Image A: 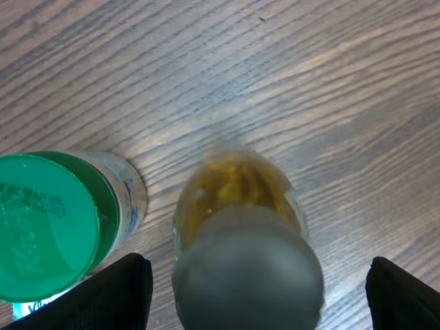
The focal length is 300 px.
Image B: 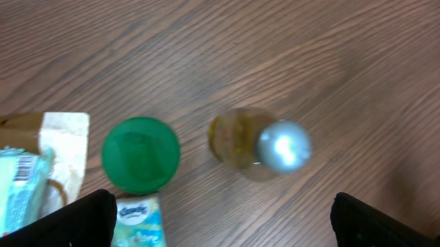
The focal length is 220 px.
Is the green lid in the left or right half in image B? left
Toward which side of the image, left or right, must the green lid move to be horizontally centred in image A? right
